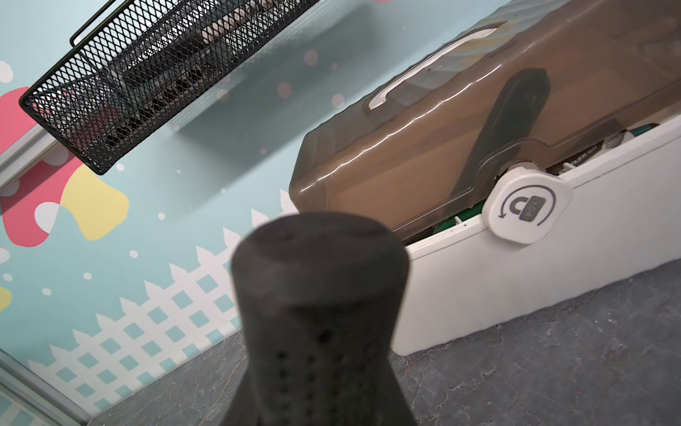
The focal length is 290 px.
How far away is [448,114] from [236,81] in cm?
32.2

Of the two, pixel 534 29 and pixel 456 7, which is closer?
pixel 534 29

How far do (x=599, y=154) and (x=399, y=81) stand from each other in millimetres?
175

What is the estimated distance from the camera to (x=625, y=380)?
0.795 feet

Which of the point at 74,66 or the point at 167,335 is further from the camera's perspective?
the point at 167,335

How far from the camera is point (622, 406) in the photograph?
23.3 cm

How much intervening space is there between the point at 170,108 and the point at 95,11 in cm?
25.4

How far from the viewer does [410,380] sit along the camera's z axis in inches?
12.40

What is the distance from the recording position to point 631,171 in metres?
0.227

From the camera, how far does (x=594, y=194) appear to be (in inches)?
9.19

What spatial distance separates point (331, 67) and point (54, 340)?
2.300ft

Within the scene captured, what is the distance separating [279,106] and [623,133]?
370 millimetres

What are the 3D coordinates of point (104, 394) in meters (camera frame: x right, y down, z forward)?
(-0.500, 0.356, 0.588)

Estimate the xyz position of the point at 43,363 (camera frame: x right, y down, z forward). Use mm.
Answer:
(-593, 280, 538)

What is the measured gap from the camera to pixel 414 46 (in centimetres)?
42.2

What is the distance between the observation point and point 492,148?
220 millimetres

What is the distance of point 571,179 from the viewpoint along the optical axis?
21.8cm

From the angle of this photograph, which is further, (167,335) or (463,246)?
(167,335)

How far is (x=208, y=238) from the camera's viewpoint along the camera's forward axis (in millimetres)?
492

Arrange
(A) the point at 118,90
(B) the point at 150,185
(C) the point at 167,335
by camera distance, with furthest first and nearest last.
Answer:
(C) the point at 167,335, (B) the point at 150,185, (A) the point at 118,90

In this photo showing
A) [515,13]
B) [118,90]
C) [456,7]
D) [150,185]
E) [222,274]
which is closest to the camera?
[118,90]

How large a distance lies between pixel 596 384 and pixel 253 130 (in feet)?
1.461

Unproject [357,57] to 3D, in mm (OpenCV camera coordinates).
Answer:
(23, -215, 415)
